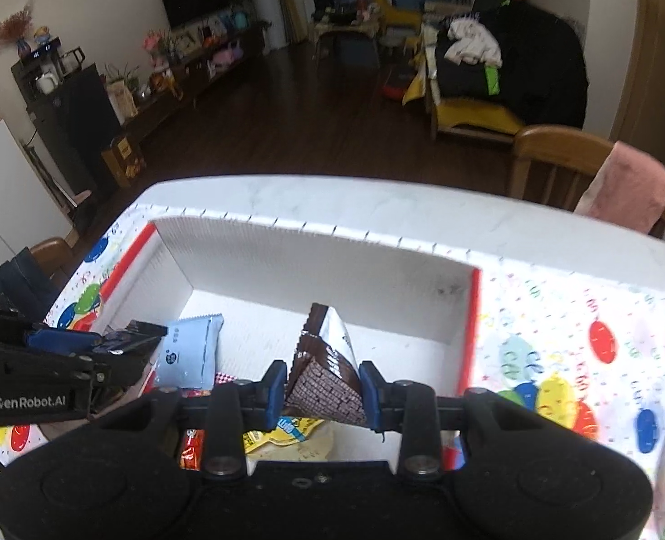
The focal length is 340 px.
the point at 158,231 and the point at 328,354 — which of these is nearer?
the point at 328,354

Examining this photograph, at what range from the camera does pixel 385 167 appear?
66.75 inches

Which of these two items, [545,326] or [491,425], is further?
[545,326]

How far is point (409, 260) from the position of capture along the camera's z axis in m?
0.23

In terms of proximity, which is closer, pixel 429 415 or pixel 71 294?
pixel 429 415

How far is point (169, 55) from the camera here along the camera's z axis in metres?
2.42

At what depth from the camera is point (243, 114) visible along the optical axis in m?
2.38

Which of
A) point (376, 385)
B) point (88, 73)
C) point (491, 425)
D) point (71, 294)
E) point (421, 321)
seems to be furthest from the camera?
point (88, 73)

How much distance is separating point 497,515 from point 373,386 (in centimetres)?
7.2

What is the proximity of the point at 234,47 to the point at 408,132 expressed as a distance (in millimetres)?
2511

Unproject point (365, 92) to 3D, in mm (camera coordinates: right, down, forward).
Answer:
(266, -1400, 2390)

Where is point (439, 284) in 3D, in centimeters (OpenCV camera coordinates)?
(7.6, 1.0, 23.1)

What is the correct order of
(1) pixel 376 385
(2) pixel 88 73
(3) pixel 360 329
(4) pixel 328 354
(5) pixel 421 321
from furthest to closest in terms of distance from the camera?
1. (2) pixel 88 73
2. (3) pixel 360 329
3. (5) pixel 421 321
4. (4) pixel 328 354
5. (1) pixel 376 385

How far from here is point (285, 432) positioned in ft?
0.79

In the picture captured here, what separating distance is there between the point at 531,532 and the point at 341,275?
234 mm

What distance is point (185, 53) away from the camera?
104.00 inches

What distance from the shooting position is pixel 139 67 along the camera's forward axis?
2230 millimetres

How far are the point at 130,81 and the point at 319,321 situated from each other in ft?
9.86

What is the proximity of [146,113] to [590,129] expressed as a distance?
304.6cm

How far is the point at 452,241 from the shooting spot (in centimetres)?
36.4

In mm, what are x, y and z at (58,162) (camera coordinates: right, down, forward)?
(-1882, -781, 1681)

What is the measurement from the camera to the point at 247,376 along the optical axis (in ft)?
0.95

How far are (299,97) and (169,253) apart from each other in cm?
254.3
